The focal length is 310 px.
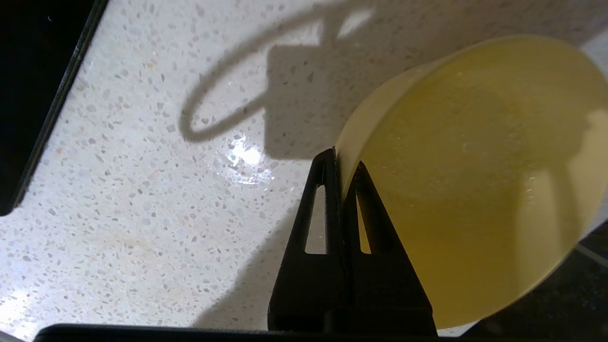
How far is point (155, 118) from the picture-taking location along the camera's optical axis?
179 millimetres

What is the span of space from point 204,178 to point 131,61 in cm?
7.6

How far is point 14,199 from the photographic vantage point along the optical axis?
0.186 meters

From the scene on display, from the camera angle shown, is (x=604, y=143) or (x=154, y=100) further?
(x=154, y=100)

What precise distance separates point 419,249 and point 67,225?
219 millimetres

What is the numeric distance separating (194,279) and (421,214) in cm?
15.8

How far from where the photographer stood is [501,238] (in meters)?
0.166

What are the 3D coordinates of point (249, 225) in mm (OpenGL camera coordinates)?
(-36, -33, -204)

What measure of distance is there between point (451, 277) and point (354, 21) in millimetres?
146

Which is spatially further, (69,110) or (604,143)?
(69,110)

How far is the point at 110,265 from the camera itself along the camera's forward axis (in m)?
0.208

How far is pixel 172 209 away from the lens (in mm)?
198

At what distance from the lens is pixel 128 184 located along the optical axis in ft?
0.627

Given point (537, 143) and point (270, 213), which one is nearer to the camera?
point (537, 143)

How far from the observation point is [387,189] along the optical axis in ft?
0.573

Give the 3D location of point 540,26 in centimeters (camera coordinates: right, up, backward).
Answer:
(12.9, 8.2, -16.7)

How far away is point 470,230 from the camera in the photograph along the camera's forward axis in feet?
0.566

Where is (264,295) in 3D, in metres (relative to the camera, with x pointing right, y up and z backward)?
(-0.029, -0.086, -0.223)

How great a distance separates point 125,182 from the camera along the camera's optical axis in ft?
0.625

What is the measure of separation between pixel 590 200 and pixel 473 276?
0.065 meters

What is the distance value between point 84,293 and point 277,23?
0.222m
